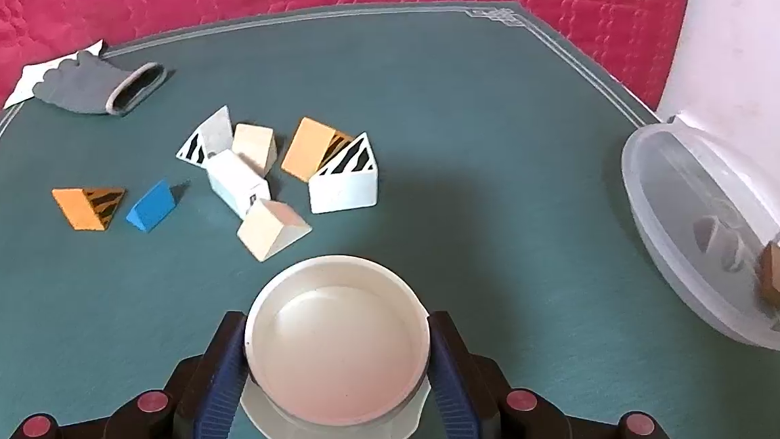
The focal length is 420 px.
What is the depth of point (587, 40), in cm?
64.1
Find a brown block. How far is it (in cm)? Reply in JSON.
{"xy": [87, 207], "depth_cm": 24.6}
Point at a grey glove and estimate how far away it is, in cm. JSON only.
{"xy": [87, 85], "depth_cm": 39.0}
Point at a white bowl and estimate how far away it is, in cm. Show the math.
Pixel: (336, 335)
Opposite edges: (244, 341), (428, 341)
Size in the image = 428 - 244 = 184 px
Actual size ≈ 5.0 cm
Distance = focal length · actual size / size in the image = 420 · 5.0 / 184 = 11.4 cm
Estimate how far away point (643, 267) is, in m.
0.23
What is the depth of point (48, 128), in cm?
36.9
